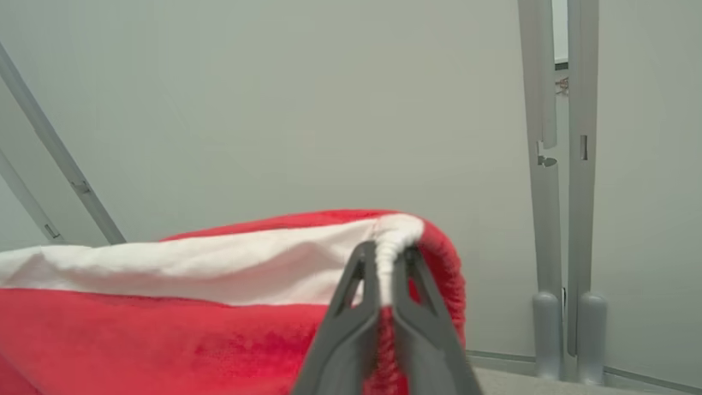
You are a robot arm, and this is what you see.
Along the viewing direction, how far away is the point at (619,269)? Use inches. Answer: 23.2 inches
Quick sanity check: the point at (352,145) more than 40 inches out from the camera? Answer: no
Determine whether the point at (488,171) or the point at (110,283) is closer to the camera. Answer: the point at (110,283)
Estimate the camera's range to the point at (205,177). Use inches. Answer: 32.7 inches
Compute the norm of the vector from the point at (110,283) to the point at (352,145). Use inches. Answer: 20.4 inches
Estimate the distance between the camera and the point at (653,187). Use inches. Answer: 20.3 inches
